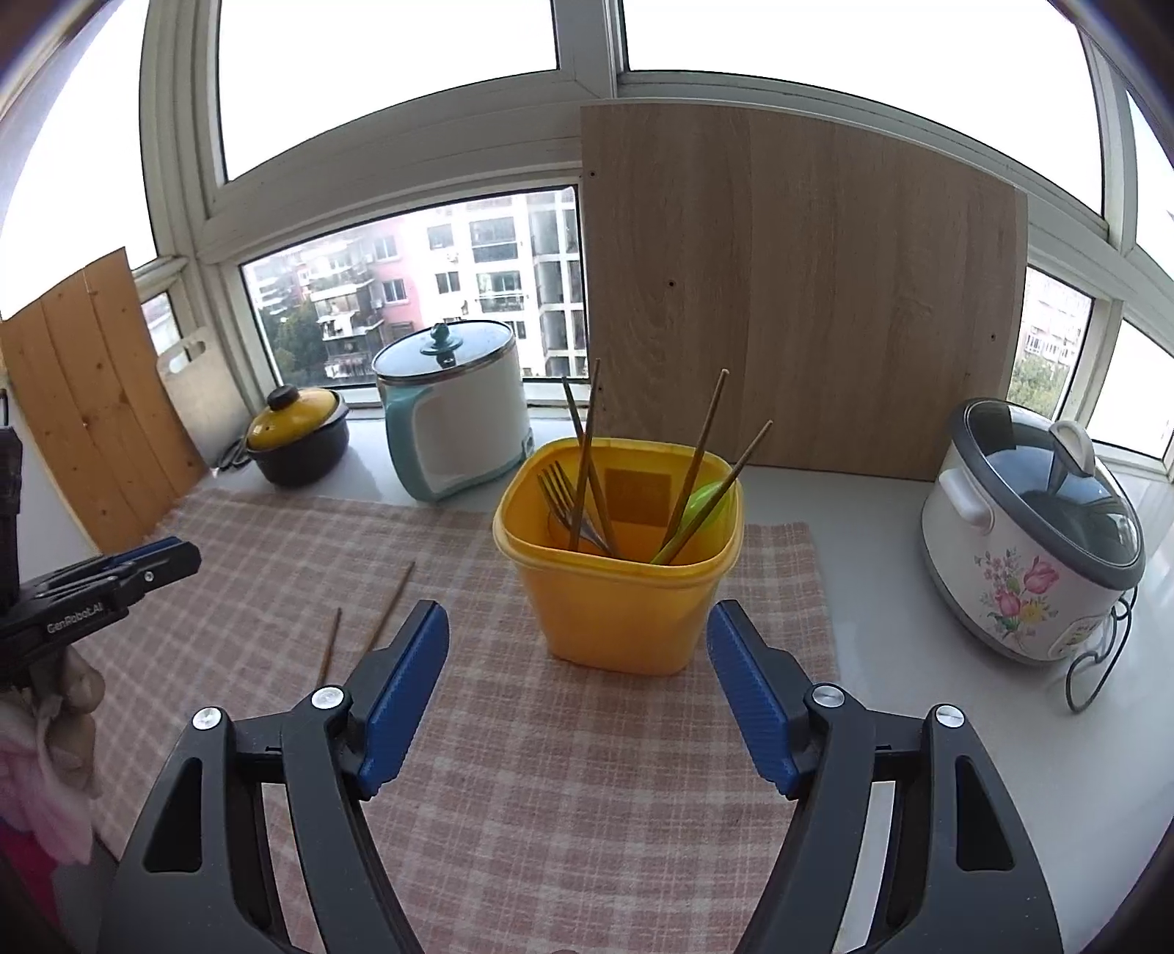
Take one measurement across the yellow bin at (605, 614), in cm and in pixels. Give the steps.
True span: about 16.5 cm
Edges: (600, 668), (629, 440)
Span in the image = sqrt((629 - 600)^2 + (668 - 440)^2) = 230 px
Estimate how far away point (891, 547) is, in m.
0.390
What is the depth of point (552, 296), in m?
0.583
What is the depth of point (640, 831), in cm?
22.6
